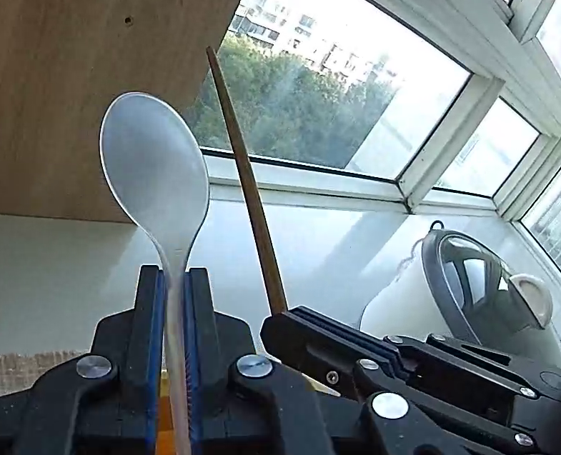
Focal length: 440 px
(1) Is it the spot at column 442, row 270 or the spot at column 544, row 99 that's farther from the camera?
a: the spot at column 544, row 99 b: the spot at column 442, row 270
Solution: a
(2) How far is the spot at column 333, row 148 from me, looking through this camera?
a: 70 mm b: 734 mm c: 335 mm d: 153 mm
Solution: b
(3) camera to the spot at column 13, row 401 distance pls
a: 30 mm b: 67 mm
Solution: b
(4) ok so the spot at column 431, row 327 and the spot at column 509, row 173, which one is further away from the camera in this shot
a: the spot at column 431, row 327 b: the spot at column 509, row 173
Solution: b
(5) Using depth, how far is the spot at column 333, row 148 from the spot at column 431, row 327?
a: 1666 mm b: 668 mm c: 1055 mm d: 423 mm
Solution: d
